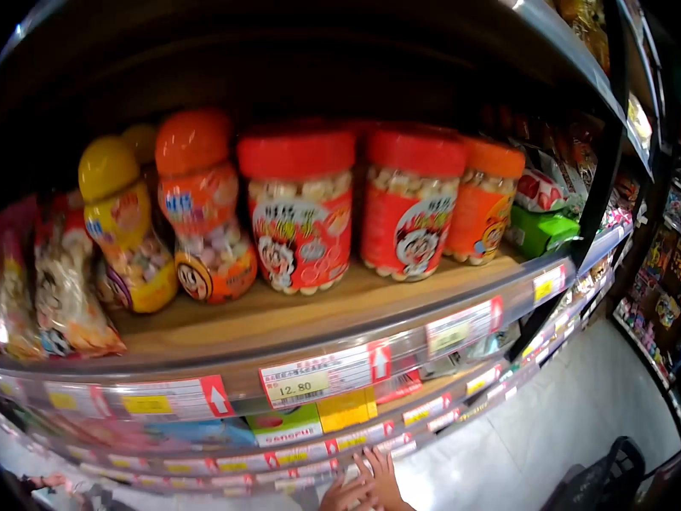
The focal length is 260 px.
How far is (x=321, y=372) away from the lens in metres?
0.169

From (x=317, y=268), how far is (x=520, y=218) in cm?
25.4

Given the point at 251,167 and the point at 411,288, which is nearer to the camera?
the point at 251,167

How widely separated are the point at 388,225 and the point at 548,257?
0.230 metres

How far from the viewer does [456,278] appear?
234 millimetres

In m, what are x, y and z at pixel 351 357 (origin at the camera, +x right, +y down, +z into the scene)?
(0.008, 0.072, 0.176)

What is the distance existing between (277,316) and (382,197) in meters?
0.120

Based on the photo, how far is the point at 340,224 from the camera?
18.6 cm

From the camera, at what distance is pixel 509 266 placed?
252 millimetres

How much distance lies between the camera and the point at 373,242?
8.67 inches

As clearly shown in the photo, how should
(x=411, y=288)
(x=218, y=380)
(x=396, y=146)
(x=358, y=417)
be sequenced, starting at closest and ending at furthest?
(x=218, y=380) < (x=396, y=146) < (x=411, y=288) < (x=358, y=417)

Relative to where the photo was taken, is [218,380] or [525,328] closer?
[218,380]

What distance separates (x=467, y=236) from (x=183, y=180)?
0.246 m

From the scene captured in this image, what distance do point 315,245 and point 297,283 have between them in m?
0.037

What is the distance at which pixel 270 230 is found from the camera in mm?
173

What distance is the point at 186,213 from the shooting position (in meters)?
0.144

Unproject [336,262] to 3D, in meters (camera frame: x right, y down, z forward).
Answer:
(-0.003, 0.005, 0.201)

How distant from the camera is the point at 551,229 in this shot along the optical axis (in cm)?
22.6

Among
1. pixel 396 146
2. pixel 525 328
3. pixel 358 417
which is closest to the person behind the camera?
pixel 396 146

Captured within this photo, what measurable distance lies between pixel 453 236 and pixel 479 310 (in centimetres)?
7.7

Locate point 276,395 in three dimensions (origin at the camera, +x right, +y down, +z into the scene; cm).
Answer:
(-4.5, 9.8, 16.1)

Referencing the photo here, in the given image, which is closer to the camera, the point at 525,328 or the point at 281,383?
the point at 281,383

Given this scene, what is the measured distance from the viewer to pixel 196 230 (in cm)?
15.7
